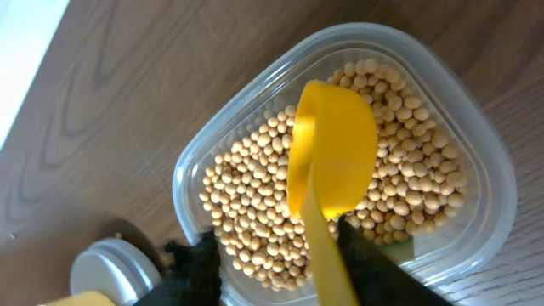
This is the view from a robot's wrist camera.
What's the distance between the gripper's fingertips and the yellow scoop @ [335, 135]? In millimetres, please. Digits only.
51
